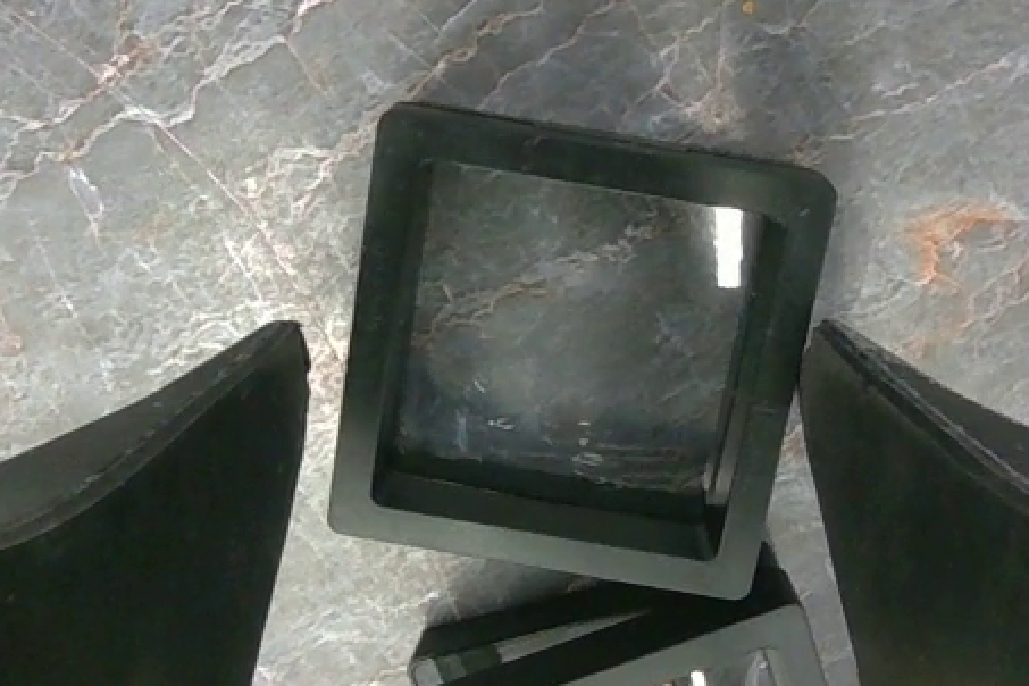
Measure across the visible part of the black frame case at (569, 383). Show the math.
Real size ≈ 7.1 cm
Endpoints: (538, 567), (611, 135)
Apparent size = √((611 − 538)² + (567 − 135)²) = 438 px
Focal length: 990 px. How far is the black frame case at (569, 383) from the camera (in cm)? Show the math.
Depth = focal length × real size / apparent size = 990 × 7.1 / 438 = 16.0 cm
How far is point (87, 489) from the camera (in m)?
0.085
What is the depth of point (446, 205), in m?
0.167
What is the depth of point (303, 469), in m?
0.178
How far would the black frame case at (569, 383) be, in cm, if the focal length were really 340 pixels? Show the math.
Depth = focal length × real size / apparent size = 340 × 7.1 / 438 = 5.5 cm
